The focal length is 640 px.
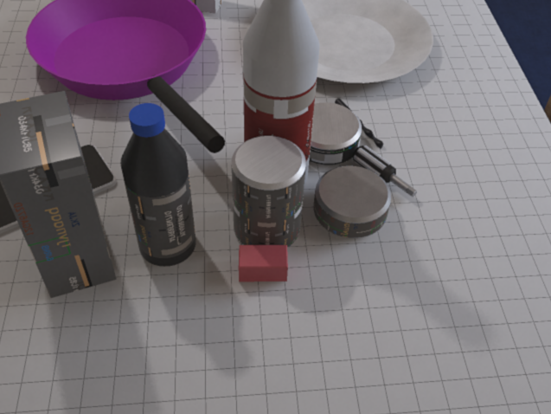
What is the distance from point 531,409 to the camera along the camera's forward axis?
58.4 cm

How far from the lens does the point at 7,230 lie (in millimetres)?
703

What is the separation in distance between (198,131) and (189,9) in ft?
0.97

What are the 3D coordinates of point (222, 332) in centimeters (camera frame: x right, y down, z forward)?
(-5.2, 12.2, 62.9)

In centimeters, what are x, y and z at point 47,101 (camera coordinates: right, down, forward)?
(-20.2, -9.3, 57.1)

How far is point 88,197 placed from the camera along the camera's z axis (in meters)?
0.56

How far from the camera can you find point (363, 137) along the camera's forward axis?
0.81 meters

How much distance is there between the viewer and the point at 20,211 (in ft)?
1.80

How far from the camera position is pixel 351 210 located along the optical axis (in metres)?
0.69

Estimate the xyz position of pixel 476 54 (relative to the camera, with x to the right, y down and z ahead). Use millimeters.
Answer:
(299, -228, 939)

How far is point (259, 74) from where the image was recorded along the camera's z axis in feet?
2.03

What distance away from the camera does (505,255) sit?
69.8 centimetres

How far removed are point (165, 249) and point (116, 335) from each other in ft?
0.32

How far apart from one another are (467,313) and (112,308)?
359 millimetres

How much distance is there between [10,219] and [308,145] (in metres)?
0.33

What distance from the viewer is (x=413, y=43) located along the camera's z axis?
3.044 ft
